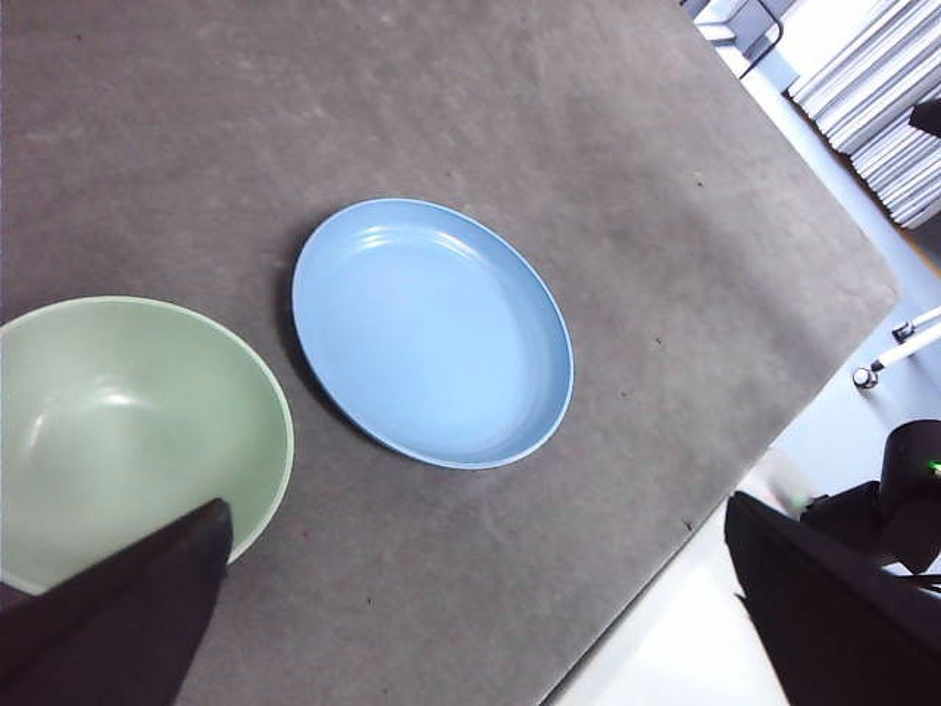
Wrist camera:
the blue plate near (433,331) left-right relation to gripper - Left.
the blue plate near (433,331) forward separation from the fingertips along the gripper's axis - 31.9 centimeters.
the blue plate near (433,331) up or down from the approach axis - Down.
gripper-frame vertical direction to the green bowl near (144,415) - Down.
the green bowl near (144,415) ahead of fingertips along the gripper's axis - 20.1 centimeters.
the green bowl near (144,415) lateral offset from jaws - Left: 17.1 centimeters.
